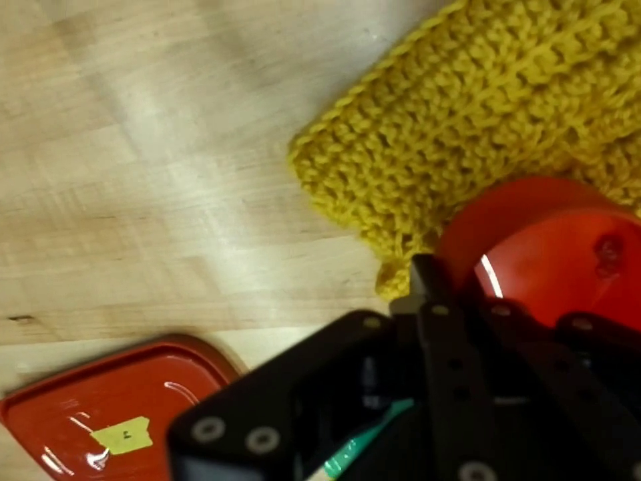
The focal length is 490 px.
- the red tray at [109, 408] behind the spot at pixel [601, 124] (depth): 20.9 cm
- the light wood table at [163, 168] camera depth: 26.8 cm
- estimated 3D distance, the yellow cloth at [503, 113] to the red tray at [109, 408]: 33.1 cm
